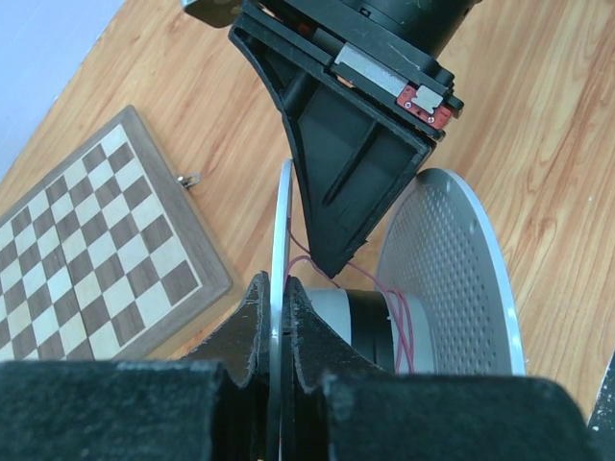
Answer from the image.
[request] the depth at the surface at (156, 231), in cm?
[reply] It's about 38.5 centimetres away.
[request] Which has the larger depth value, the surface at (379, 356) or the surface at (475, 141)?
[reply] My answer is the surface at (475, 141).
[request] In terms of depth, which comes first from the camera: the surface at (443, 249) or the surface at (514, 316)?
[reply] The surface at (514, 316), I think.
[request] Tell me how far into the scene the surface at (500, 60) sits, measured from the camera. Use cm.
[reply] 35.8 centimetres.
